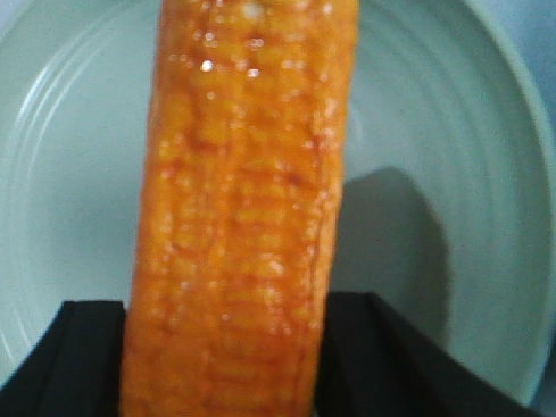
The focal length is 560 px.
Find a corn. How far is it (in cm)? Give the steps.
Location: (258, 27)
Edge pixels: (142, 190), (337, 211)
Size in pixels = √((337 - 142)² + (211 - 190)²) = 196 px
True size ≈ 3.3 cm
Depth = focal length · true size / size in pixels = 560 · 3.3 / 196 = 9.4 cm
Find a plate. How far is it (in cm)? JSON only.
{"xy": [453, 223], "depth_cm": 15.8}
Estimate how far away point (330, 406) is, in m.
0.092
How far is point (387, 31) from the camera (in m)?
0.171
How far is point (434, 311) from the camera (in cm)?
15.9
